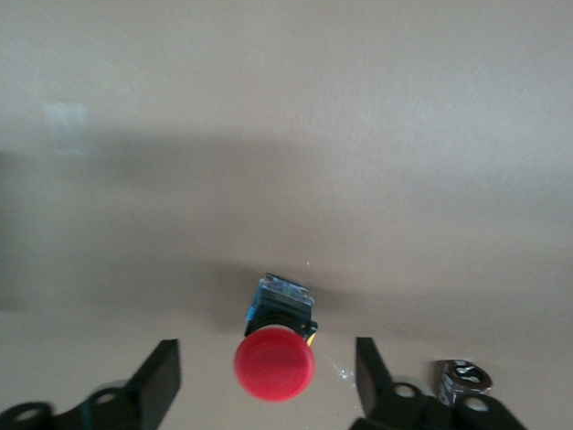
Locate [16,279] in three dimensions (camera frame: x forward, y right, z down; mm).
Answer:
(245, -186, 45)

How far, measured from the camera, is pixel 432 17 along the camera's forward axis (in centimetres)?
20.2

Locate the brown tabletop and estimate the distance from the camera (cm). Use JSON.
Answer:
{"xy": [288, 131], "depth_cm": 21.8}

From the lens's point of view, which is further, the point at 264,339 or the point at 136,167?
the point at 136,167

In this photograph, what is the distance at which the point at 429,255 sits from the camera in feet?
0.768

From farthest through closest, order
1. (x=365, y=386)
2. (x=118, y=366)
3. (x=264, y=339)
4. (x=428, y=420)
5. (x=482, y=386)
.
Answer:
(x=118, y=366) → (x=482, y=386) → (x=264, y=339) → (x=365, y=386) → (x=428, y=420)

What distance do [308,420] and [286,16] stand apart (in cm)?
27.7

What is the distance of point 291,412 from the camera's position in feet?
0.865

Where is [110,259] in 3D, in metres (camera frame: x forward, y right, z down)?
(0.240, -0.119, 0.030)

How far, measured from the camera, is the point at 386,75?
0.209 metres

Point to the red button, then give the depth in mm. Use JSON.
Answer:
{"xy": [274, 364], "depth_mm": 167}

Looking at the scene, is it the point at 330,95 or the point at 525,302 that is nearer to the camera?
the point at 330,95

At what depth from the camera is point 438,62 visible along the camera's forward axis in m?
0.207

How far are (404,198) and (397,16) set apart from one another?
0.107 m

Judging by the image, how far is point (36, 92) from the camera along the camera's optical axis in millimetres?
216

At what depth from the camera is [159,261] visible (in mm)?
239

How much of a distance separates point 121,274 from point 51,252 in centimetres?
4.9

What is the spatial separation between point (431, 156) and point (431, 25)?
76 millimetres

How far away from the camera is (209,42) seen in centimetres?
20.8
